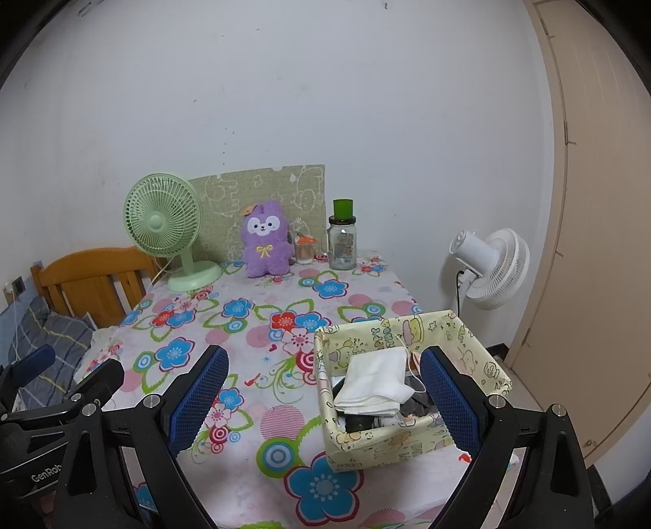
The surface at <164, 278> nearer to the lens than the folded white cloth @ <376, 381>? Return JSON. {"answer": false}
hey which is further back, the surface at <302, 336> or the surface at <228, 75>
Return JSON. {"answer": "surface at <228, 75>"}
depth from camera for the surface at <132, 302>
Answer in centimetres. Roughly is fine. Return JSON. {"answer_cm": 77}
From this vantage point, how far off is the surface at <358, 438>? Answer in centimetres. Roughly is fine. Return JSON. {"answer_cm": 17}
